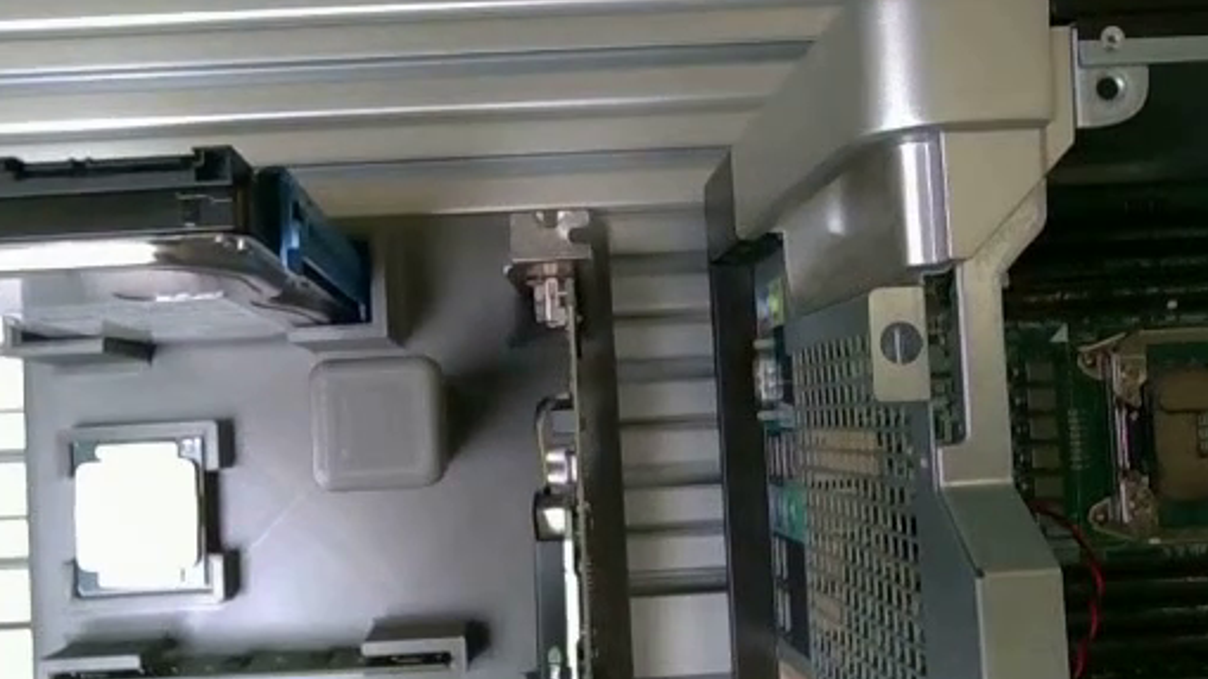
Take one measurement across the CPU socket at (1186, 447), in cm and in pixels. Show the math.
Physical size ≈ 7.5 cm
Opposite edges: (1186, 331), (1186, 540)
Apparent size = 540 - 331 = 209 px
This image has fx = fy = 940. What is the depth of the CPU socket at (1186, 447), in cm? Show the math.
Distance = focal length × physical size / apparent size = 940 × 7.5 / 209 = 33.7 cm
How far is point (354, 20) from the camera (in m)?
0.36
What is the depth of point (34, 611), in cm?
33.7
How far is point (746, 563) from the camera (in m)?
0.33
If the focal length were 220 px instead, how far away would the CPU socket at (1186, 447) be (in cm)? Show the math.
Distance = focal length × physical size / apparent size = 220 × 7.5 / 209 = 7.9 cm
